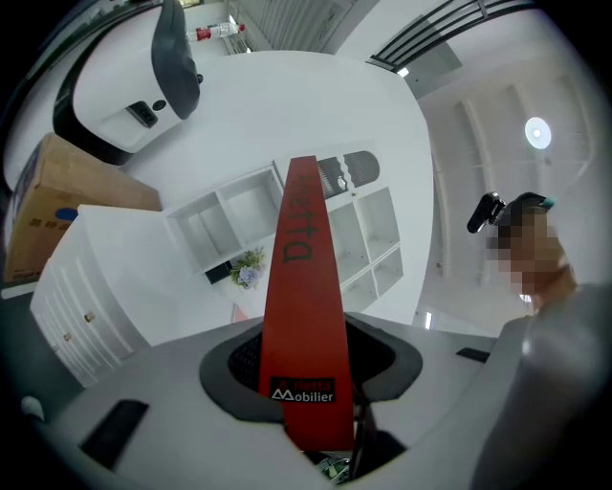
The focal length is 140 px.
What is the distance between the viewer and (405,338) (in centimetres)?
6.1

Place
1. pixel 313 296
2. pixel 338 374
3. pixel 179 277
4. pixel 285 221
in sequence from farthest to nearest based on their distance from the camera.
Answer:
pixel 179 277 > pixel 285 221 > pixel 313 296 > pixel 338 374

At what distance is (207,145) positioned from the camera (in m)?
0.430

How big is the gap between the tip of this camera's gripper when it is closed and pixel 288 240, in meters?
0.061

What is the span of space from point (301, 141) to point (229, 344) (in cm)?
65.2

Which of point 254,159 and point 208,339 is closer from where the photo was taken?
point 208,339

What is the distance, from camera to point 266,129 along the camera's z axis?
1.549 feet

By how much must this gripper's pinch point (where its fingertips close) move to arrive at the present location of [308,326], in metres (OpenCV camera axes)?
(-0.008, -0.006, -0.034)

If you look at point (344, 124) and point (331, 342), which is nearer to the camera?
point (331, 342)

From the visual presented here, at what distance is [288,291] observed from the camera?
9.1 cm

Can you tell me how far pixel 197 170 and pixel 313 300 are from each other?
2.042ft

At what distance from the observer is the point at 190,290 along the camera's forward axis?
42.6cm

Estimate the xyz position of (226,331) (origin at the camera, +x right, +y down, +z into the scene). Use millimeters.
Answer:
(-49, 53, 72)

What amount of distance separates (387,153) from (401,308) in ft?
3.086

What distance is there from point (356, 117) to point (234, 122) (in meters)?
0.563

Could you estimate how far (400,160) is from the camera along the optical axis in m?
0.666

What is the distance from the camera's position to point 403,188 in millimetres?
689

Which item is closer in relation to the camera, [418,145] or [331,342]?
[331,342]

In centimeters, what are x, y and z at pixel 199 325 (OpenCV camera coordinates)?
(-41.8, 31.6, 43.5)

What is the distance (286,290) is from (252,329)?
32 millimetres

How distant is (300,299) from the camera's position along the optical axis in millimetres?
88

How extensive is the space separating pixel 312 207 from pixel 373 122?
835mm

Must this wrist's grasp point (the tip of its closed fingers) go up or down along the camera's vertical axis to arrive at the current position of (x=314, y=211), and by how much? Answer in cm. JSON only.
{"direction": "up", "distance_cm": 8.2}

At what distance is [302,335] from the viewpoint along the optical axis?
0.238 ft

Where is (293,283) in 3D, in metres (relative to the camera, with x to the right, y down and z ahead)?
(-0.010, 0.027, 0.095)

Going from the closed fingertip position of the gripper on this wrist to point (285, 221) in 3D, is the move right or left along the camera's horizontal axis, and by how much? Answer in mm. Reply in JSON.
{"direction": "left", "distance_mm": 27}

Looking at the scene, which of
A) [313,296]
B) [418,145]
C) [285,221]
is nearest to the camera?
[313,296]
